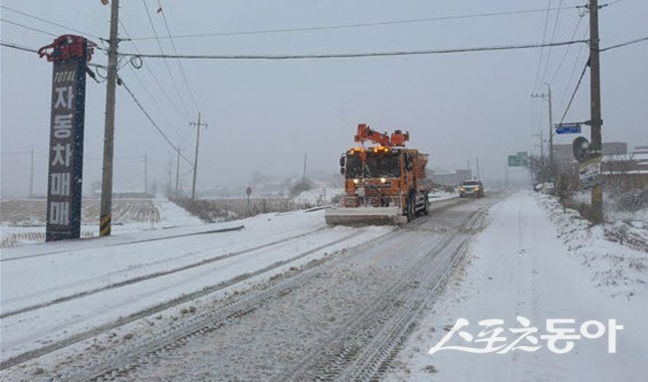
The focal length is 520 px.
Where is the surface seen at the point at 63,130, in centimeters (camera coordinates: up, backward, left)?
(178, -1534, 771)

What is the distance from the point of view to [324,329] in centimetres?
575

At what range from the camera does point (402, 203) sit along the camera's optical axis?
18.5m

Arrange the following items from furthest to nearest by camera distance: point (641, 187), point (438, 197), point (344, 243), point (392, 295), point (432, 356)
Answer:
point (438, 197) → point (641, 187) → point (344, 243) → point (392, 295) → point (432, 356)

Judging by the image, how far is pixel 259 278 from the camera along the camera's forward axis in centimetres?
877

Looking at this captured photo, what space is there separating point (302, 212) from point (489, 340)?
795 inches

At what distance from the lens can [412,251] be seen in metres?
11.8

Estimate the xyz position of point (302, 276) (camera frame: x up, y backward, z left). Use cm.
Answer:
(-145, -887, 37)

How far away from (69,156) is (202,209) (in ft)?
101

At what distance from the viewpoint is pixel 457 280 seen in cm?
832

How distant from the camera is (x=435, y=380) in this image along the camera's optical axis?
4.24 meters

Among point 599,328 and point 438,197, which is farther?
point 438,197

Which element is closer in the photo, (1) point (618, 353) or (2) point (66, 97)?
(1) point (618, 353)

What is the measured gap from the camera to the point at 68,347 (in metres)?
5.24

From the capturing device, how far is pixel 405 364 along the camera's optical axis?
15.2 feet

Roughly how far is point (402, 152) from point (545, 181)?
43380 millimetres

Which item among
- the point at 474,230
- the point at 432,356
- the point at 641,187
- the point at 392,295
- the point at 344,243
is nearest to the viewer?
the point at 432,356

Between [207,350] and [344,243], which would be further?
[344,243]

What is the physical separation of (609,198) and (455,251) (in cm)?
2912

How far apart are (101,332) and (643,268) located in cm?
824

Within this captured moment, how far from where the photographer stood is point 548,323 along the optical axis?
5844mm

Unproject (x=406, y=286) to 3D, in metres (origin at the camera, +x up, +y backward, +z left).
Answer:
(-1.47, -8.01, -1.27)

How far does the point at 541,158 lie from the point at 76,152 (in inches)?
2353
